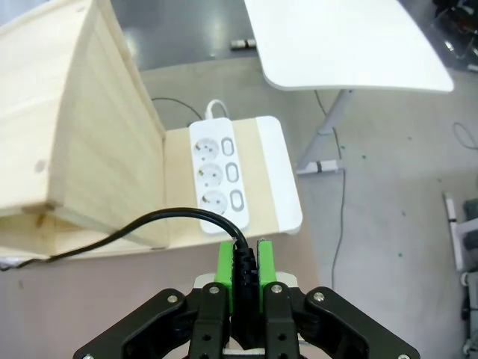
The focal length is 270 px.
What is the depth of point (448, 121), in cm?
160.2
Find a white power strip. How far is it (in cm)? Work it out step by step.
Position in the image: (216, 166)
Edges: (194, 179), (241, 171)
Size in the image = √((241 - 194)² + (179 - 171)²) = 48 px
Actual size ≈ 6.7 cm
Distance = focal length × actual size / size in the image = 270 × 6.7 / 48 = 37.7 cm
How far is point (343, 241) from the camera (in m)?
1.332
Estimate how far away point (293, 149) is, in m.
1.512
